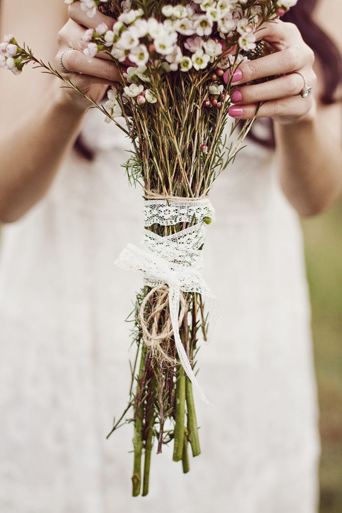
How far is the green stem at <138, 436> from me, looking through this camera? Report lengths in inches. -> 22.6 in
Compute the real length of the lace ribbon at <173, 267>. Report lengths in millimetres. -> 166 mm
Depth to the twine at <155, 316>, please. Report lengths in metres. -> 0.547 m
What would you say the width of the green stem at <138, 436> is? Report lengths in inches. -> 0.3 in
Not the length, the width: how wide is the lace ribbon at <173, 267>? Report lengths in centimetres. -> 7.1 cm
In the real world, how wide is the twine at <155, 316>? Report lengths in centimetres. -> 3.5 cm
